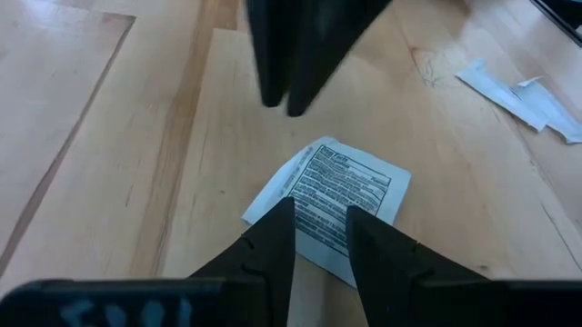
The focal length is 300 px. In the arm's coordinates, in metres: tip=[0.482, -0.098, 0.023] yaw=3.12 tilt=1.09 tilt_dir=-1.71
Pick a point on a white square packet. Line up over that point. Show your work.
White square packet: at (350, 182)
Where the gripper would land: (319, 219)
Error right in the image ~ 0.014 m
Error up in the image ~ 0.018 m
Image right, in the arm's axes = (cos(yaw), sin(yaw)) = (cos(3.12), sin(3.12)) = (-1.000, 0.022)
Image up, in the arm's axes = (-sin(yaw), cos(yaw)) = (-0.022, -1.000)
Move = error right * image right + error up * image up = 0.014 * (-1.000, 0.022) + 0.018 * (-0.022, -1.000) = (-0.014, -0.018) m
New position = tip + move = (0.482, -0.098) + (-0.014, -0.018) = (0.468, -0.116) m
Length of the move = sqrt((-0.014)**2 + (-0.018)**2) = 0.023 m
Lined up before the move (within 0.02 m)? 0.023 >= 0.02, so no
